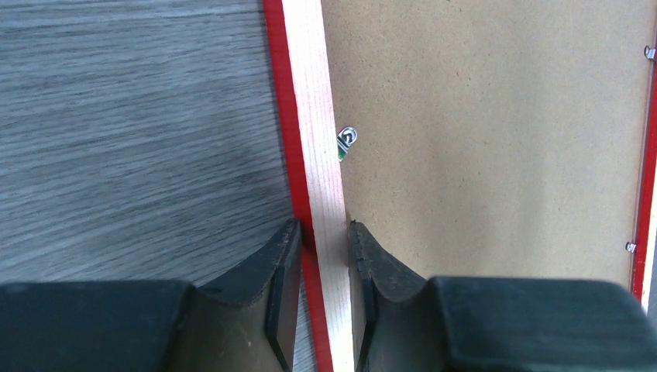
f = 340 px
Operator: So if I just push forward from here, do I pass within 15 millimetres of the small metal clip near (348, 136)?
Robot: Nope.
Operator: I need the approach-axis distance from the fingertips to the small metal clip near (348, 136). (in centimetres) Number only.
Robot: 3.1
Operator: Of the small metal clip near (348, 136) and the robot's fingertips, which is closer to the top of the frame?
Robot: The small metal clip near (348, 136).
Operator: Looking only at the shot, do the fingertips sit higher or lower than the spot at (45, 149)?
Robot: Lower.
